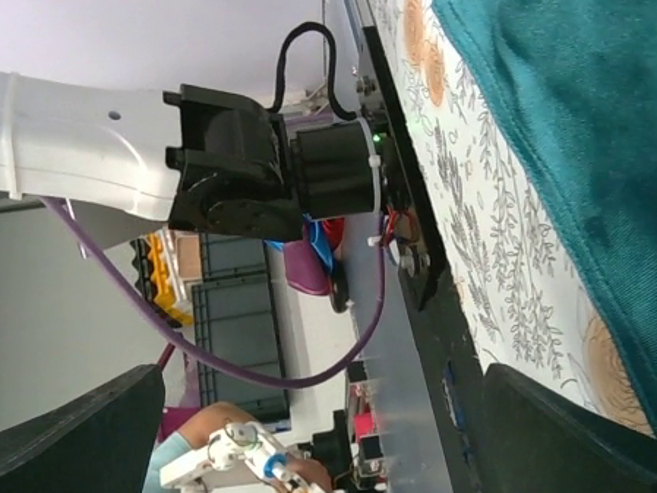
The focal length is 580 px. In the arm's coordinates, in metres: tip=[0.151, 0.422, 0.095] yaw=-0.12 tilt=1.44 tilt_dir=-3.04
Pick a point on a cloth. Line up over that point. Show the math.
Cloth: at (629, 65)
Spot straight below the gripper: (607, 338)
Error right in the picture ≈ -0.040 m (as if seen from straight overhead; perspective puts the point's pixel right of the landing spot)
Error up in the picture ≈ 0.057 m
Picture right, in the arm's axes = (cos(yaw), sin(yaw)) = (cos(-0.12), sin(-0.12)) = (0.993, -0.120)
Picture up, in the arm's axes = (-sin(yaw), cos(yaw)) = (0.120, 0.993)
Move = error right × picture right + error up × picture up = -0.040 × (0.993, -0.120) + 0.057 × (0.120, 0.993) = (-0.033, 0.061) m
New position = tip + move = (0.151, 0.422) + (-0.033, 0.061) = (0.118, 0.483) m
Distance to move = √((-0.033)² + 0.061²) = 0.069 m
Already lined up (within 0.02 m)? 0.069 ≥ 0.02, so no
